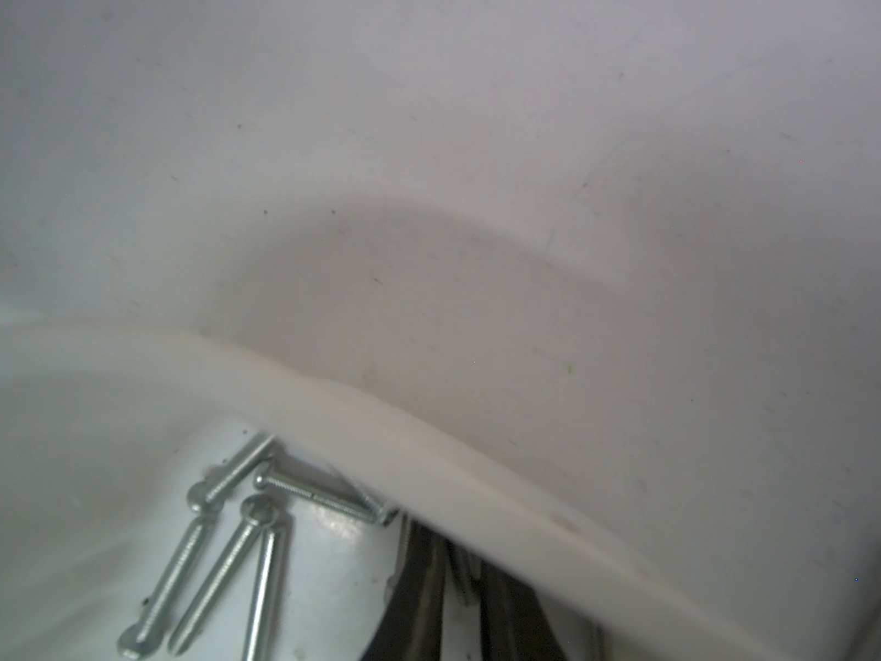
my fingertips and the screw at (142, 637): how far apart? Answer in cm. Answer: 8.4 cm
